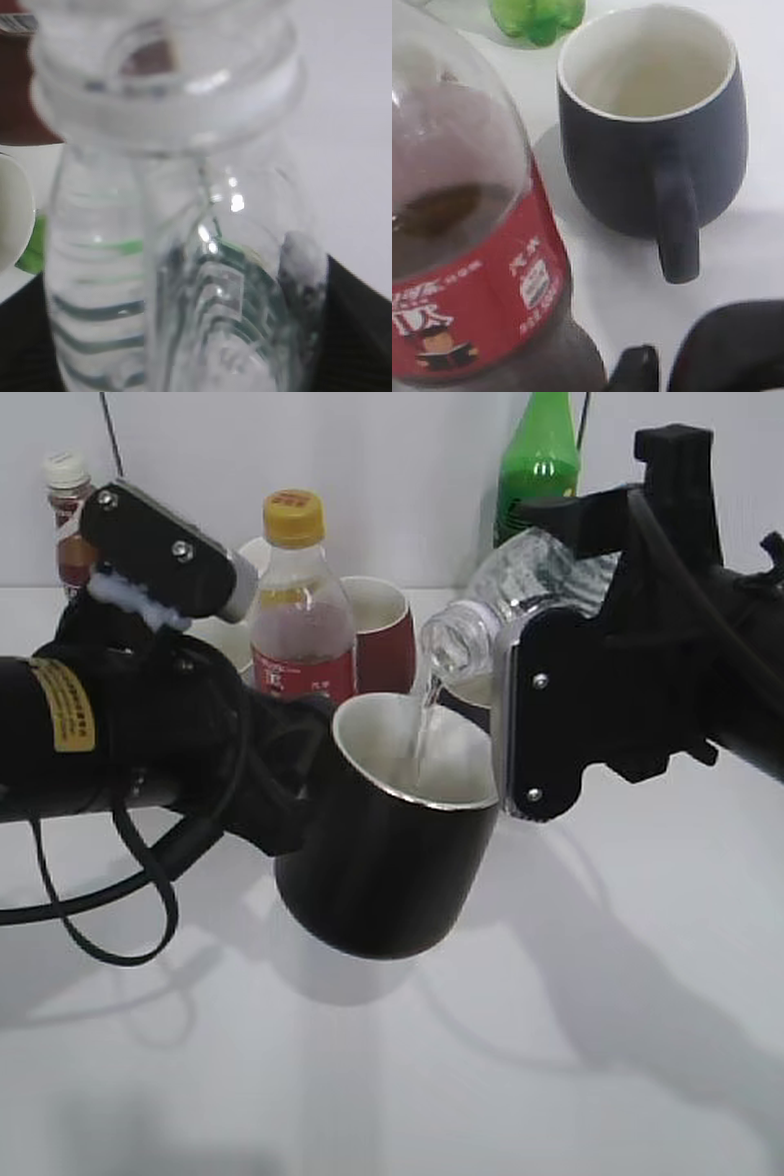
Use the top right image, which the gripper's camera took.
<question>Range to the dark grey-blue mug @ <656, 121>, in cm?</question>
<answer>25.7cm.</answer>
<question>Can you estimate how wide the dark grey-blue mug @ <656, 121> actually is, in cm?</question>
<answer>Maybe 8.3cm.</answer>
